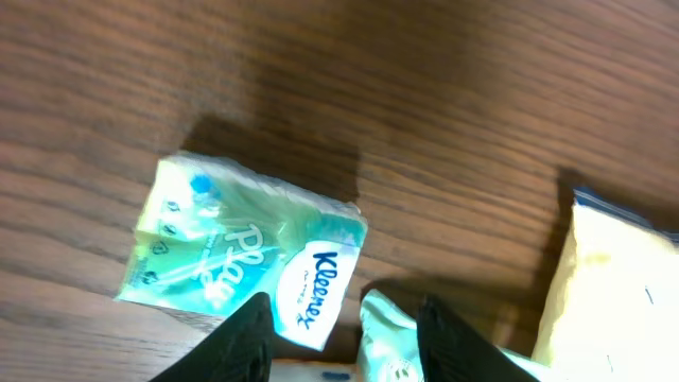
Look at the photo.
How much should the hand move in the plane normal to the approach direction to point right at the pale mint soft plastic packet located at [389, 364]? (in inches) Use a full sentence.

To center the pale mint soft plastic packet located at [389, 364] on the tool axis, the gripper moves 0.8 inches right and 2.1 inches down.

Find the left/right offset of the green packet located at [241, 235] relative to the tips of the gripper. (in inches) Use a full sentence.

The horizontal offset in the image from the tool tip to the green packet located at [241, 235] is 1.2 inches left.

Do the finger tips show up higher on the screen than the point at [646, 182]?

No.

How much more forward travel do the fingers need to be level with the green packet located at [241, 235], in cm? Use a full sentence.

The forward distance from the fingertips along the approach axis to the green packet located at [241, 235] is 1.8 centimeters.

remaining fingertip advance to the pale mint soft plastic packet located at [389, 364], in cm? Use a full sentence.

The remaining forward travel before the fingers are even with the pale mint soft plastic packet located at [389, 364] is 2.4 centimeters.

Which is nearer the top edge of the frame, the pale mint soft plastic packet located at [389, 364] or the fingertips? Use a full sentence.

The fingertips are closer to the top edge than the pale mint soft plastic packet located at [389, 364].

